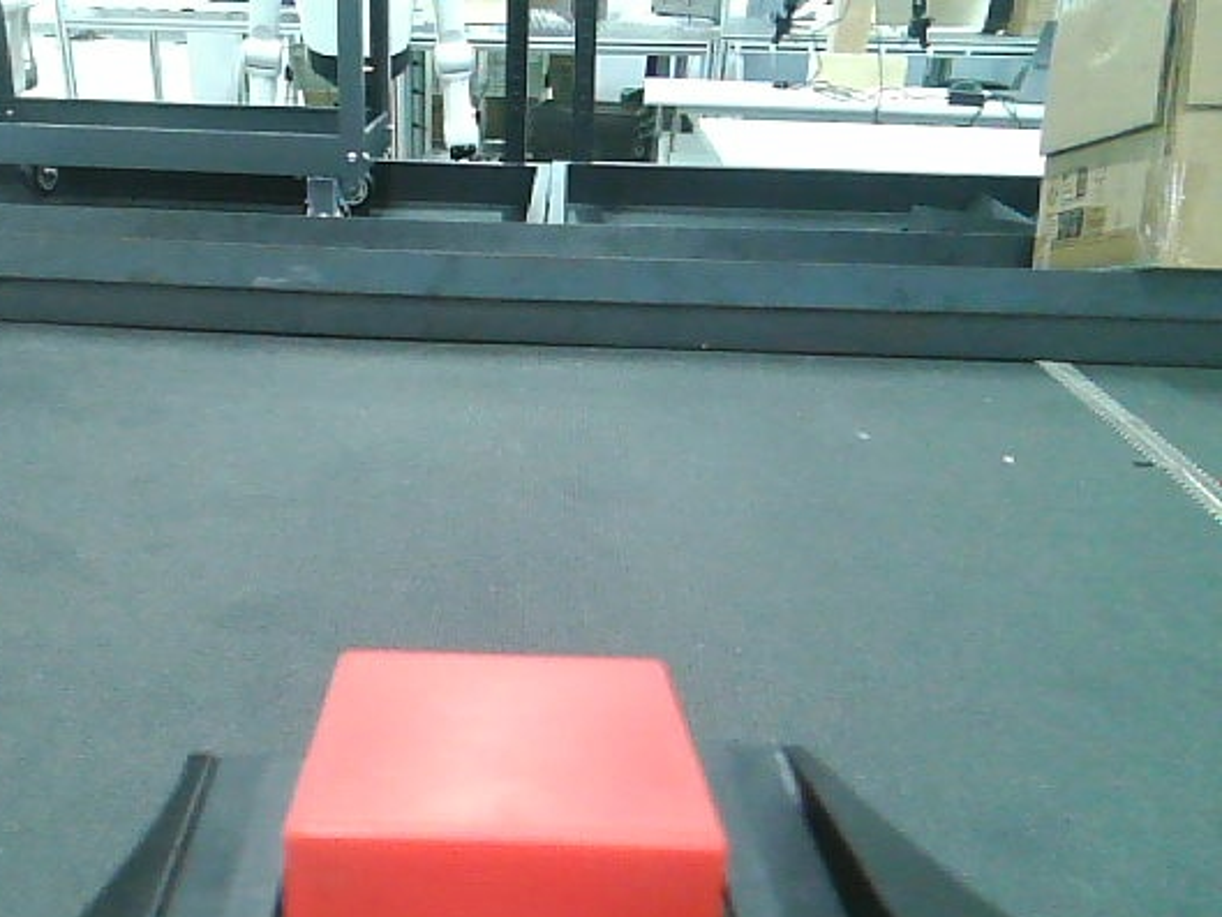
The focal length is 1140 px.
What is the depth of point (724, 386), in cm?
89.8
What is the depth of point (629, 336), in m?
0.971
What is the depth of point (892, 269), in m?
0.933
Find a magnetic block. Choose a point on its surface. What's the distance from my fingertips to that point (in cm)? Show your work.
Where the fingertips would meet: at (484, 794), depth ≈ 12.0 cm
Magnetic block: at (507, 844), depth ≈ 8.3 cm
Forward = object depth - fingertip depth = 8.3 - 12.0 = -3.7 cm
Right of the fingertips ≈ 0.2 cm
Down from the fingertips ≈ -0.6 cm
Straight-line distance = sqrt(forward^2 + right^2 + down^2) = sqrt((-3.7)^2 + 0.2^2 + (-0.6)^2) = 3.8 cm
